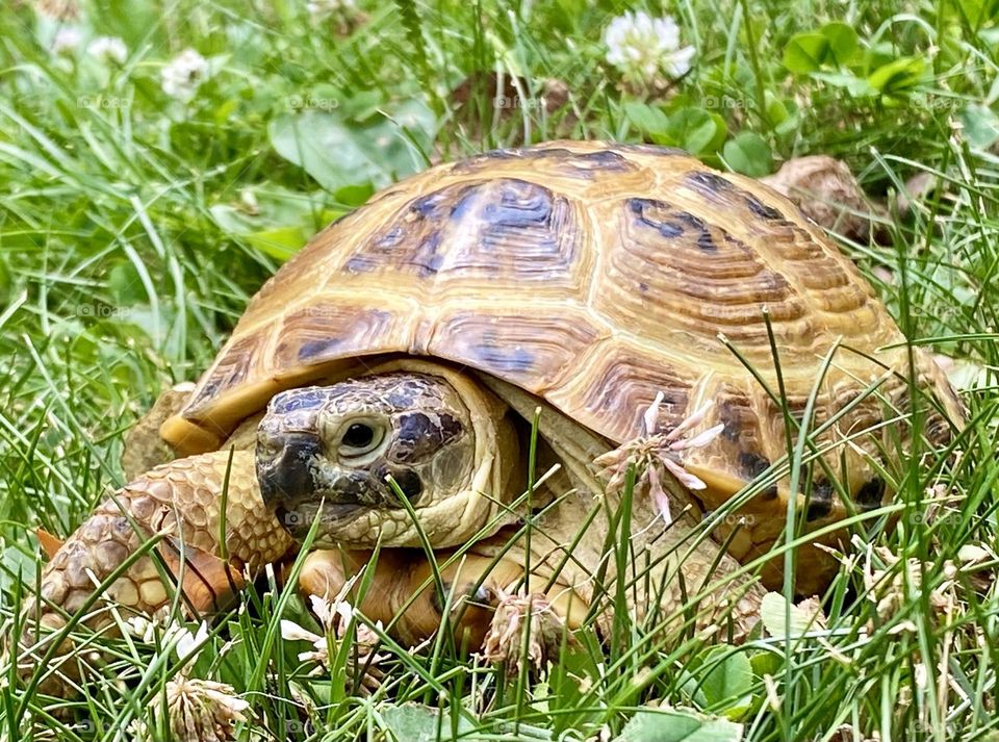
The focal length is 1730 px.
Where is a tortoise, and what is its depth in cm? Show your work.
Location: (515, 391)
Endpoints: (59, 547), (902, 335)
Span in the image = sqrt((902 - 59)^2 + (547 - 335)^2) = 869 px
Physical span ≈ 16.7 cm
Depth = focal length * physical span / span in the image = 1730 * 16.7 / 869 = 33.2 cm
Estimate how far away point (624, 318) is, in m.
0.333
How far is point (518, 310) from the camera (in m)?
0.331
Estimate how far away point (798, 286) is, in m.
0.359
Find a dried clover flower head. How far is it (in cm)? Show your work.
Location: (659, 456)
Endpoints: (608, 490), (713, 403)
Span in the image = sqrt((713 - 608)^2 + (490 - 403)^2) = 136 px
Physical span ≈ 2.2 cm
Depth = focal length * physical span / span in the image = 1730 * 2.2 / 136 = 28.0 cm
